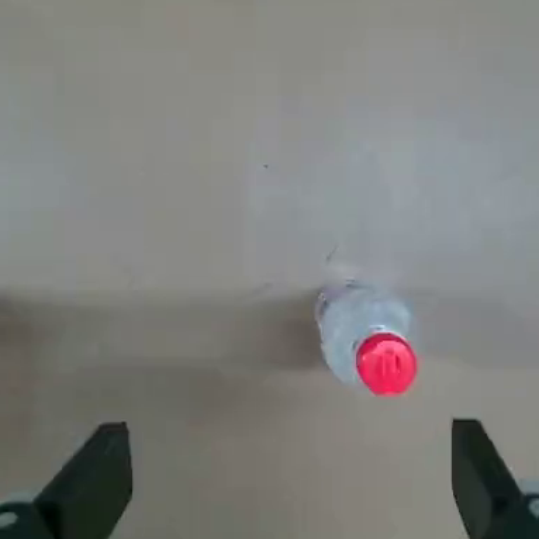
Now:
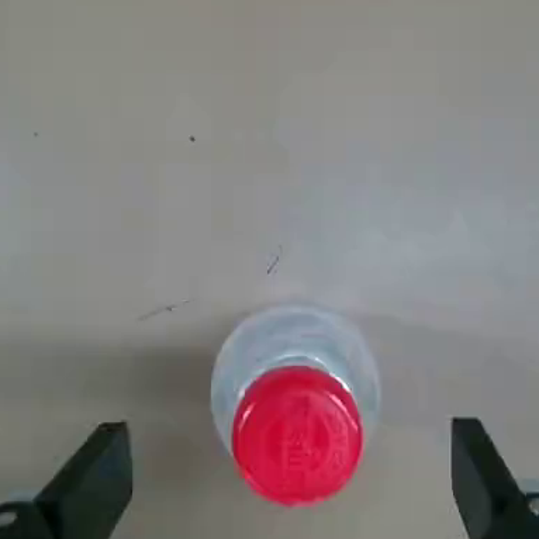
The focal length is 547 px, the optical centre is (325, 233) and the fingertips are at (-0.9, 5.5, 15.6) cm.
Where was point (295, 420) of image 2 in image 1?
[386, 358]
